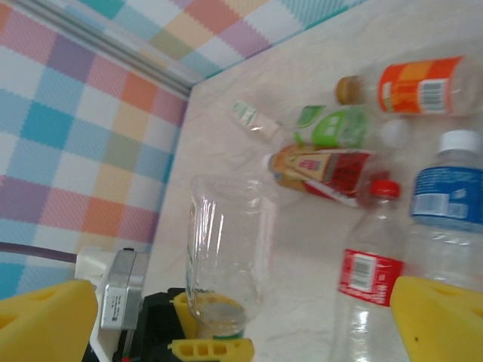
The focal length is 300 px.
For alignment with the orange-label bottle at pixel (416, 87), the direction of travel is right.
In the gripper's forward direction, the gap from the tips to the orange-label bottle at pixel (416, 87) measures 25 centimetres.
